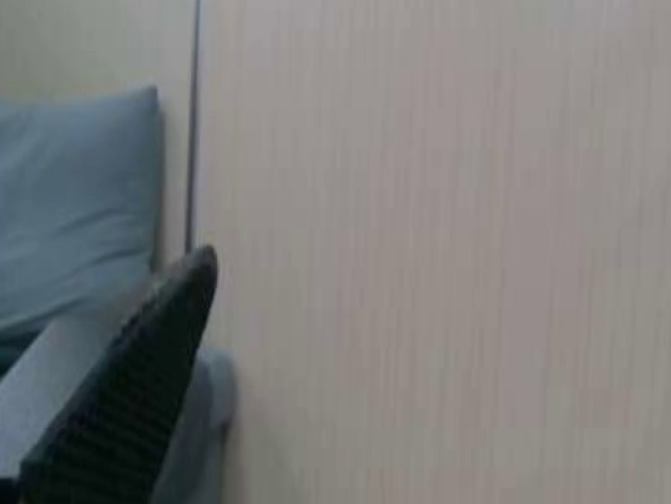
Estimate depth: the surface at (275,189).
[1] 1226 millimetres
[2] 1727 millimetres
1
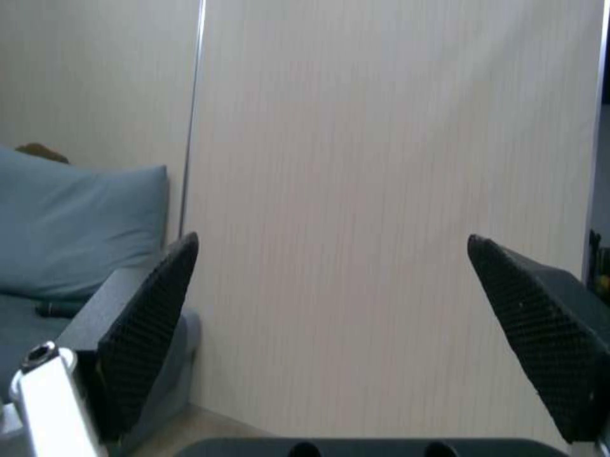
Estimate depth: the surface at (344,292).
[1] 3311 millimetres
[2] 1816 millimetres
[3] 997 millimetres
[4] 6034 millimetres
3
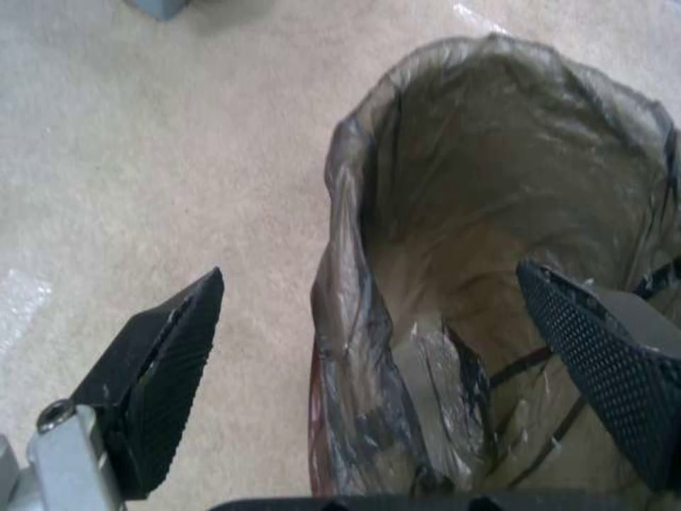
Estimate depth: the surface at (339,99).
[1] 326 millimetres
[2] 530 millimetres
2
